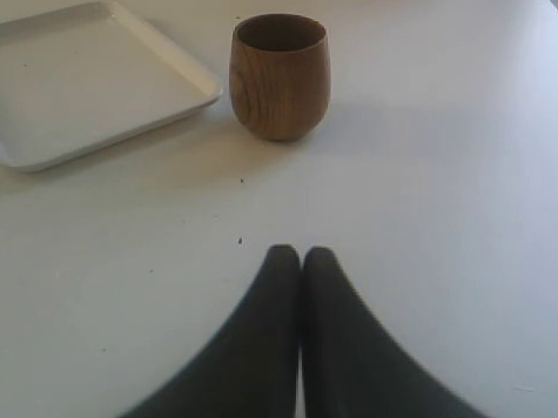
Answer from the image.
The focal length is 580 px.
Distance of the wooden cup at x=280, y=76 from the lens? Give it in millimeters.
419

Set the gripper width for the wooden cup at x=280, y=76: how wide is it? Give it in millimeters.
77

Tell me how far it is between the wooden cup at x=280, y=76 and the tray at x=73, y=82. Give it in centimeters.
21.6

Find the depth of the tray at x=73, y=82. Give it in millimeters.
524

